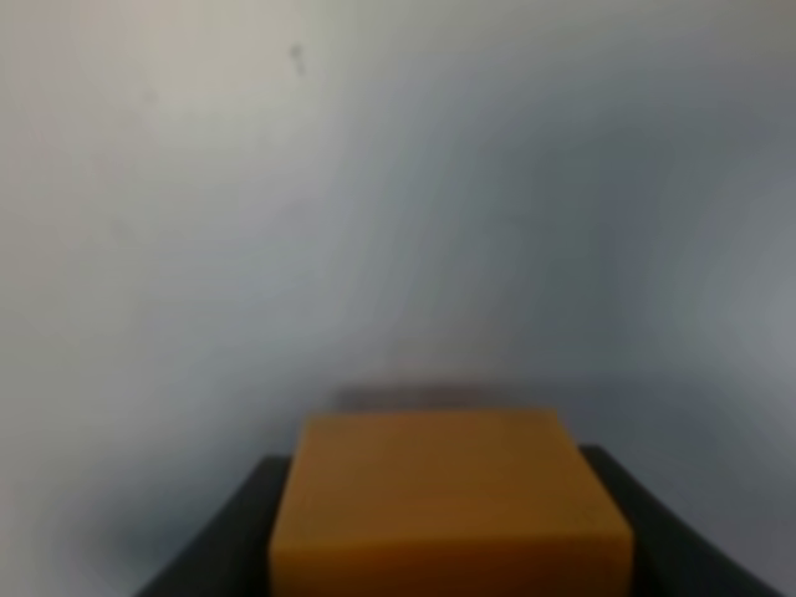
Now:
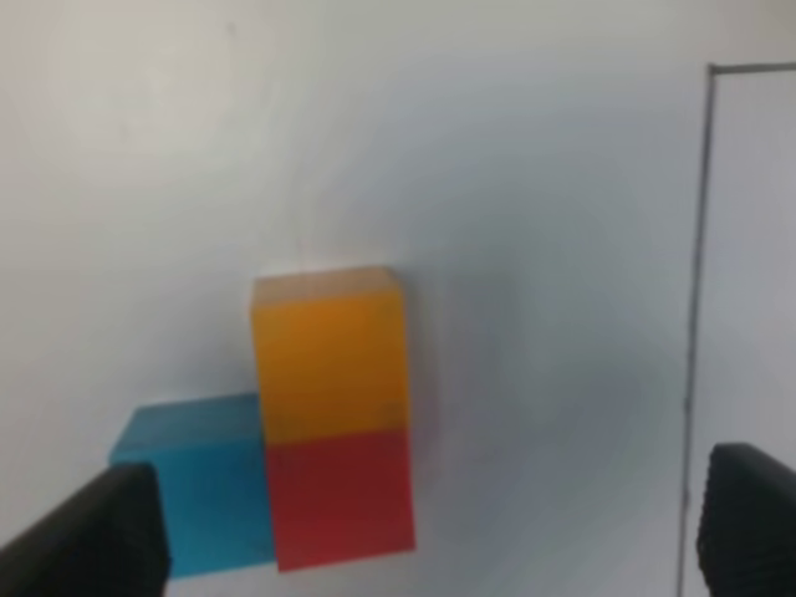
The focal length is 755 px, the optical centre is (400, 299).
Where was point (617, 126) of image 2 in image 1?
out of view
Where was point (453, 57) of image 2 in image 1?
[722, 123]
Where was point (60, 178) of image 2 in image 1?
[53, 311]
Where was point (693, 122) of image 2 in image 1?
out of view
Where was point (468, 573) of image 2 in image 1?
out of view
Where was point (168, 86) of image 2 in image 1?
[233, 167]
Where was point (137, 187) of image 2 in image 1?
[177, 326]
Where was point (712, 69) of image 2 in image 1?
out of view
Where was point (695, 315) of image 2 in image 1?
out of view
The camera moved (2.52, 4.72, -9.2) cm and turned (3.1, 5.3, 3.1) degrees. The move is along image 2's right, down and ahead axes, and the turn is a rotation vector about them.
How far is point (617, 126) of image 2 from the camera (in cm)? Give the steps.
Match in image 1: out of view, so can't triangulate
Estimated depth ≈ 24.3 cm
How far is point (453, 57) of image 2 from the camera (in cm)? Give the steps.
Match in image 1: (722, 123)
Lens distortion: small
Corrected for the turn = (722, 123) rotated by (-3.1, -5.3, -3.1) degrees = (631, 156)
Parallax in x = 631 - 453 = 178 px
Pixels from centre = 631 - 400 = 231 px
Depth = (focal length × move right - pixels from centre × move ahead) / parallax = (755 × 2.52 - 231 × (-9.2)) / 178 = (1902.6 - (-2125.2)) / 178 = 4027.8 / 178 = 22.6 cm
